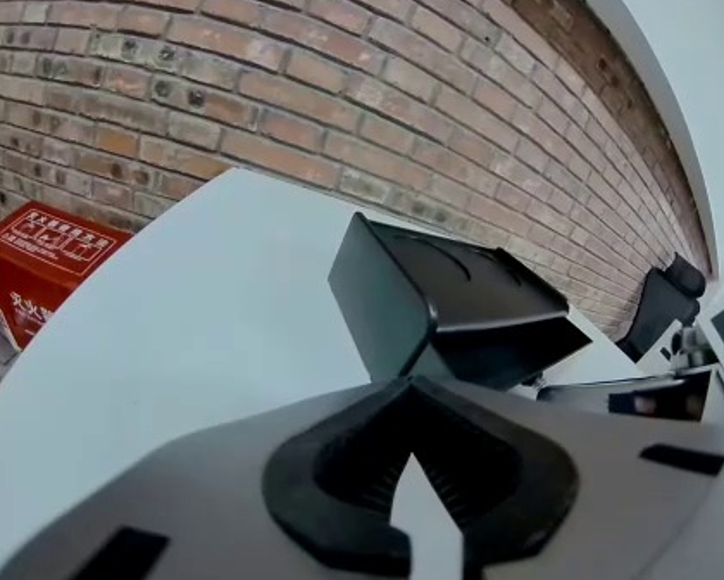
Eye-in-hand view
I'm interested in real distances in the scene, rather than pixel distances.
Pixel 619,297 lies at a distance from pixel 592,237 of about 61.1 cm.
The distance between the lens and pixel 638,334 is 90.6 cm.
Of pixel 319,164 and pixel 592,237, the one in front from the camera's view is pixel 319,164.
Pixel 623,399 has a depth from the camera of 10.9 cm.
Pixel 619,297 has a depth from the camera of 94.2 cm.
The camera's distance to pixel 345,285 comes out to 23.1 cm.
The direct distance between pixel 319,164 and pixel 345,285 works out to 34.1 cm.
